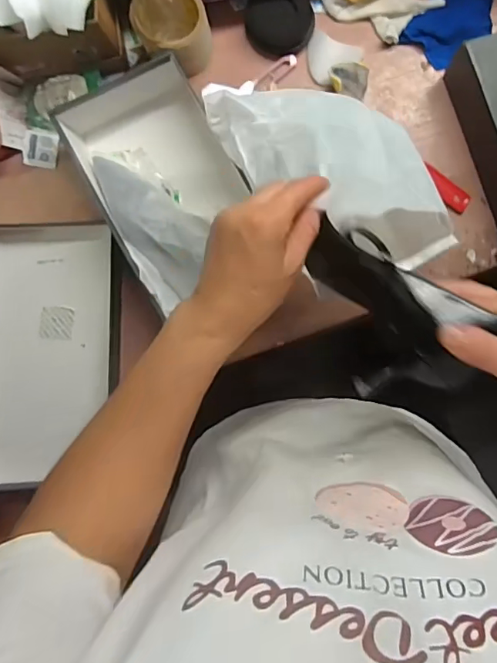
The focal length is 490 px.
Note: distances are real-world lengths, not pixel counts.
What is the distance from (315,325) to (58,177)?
0.389 meters

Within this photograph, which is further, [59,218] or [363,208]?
[59,218]

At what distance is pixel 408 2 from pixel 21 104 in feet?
1.742

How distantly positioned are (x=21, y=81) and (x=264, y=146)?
38.0cm

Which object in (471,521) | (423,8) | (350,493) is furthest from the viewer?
(423,8)

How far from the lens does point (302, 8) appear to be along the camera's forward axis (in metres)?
0.567

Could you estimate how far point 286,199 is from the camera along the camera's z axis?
318 millimetres

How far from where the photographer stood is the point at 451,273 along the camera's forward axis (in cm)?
62.1

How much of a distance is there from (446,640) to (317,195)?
259 mm

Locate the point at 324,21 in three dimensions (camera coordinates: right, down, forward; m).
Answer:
(0.104, -0.433, 0.595)

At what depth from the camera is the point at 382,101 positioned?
1.998 feet

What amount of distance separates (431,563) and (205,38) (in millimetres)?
599

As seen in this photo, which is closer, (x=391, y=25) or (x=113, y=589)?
(x=113, y=589)

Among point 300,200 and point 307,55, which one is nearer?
point 300,200

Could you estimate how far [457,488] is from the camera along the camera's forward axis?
0.340 metres

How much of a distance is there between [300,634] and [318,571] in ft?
0.101

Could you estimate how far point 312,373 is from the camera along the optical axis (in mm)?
1028

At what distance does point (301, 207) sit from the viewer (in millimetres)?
329

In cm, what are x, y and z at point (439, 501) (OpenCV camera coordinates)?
(12.7, 10.5, 32.8)

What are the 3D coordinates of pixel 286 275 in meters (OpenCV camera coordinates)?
(0.028, -0.041, 0.334)

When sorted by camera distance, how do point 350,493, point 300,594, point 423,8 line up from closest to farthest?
point 300,594 < point 350,493 < point 423,8

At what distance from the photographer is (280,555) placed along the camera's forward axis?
0.282 m

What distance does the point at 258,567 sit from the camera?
0.275 meters
